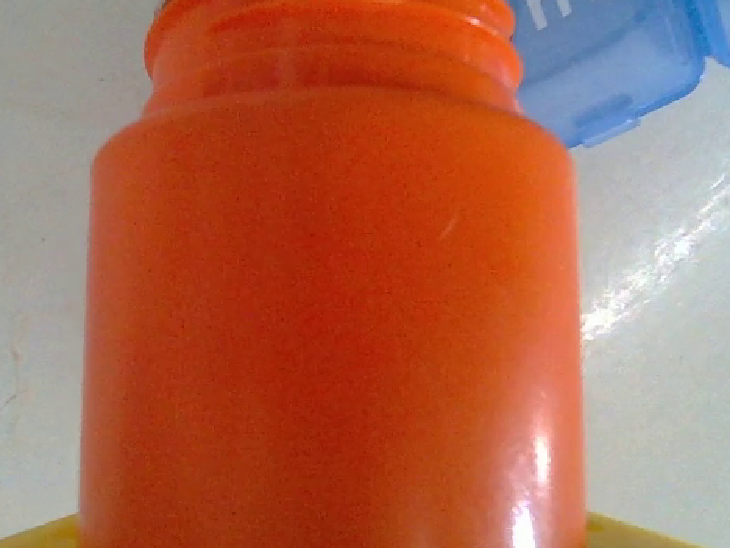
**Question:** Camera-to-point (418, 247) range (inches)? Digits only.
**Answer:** 2.3

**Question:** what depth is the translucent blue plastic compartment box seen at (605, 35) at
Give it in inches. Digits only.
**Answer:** 3.3

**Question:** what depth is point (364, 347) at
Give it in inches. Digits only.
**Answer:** 2.2

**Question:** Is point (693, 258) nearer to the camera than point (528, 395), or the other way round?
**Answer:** point (528, 395)

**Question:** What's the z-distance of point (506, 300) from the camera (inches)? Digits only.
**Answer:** 2.4

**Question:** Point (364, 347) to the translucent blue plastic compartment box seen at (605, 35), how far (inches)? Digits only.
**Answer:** 2.2

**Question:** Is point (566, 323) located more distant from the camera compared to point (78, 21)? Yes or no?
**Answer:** No.

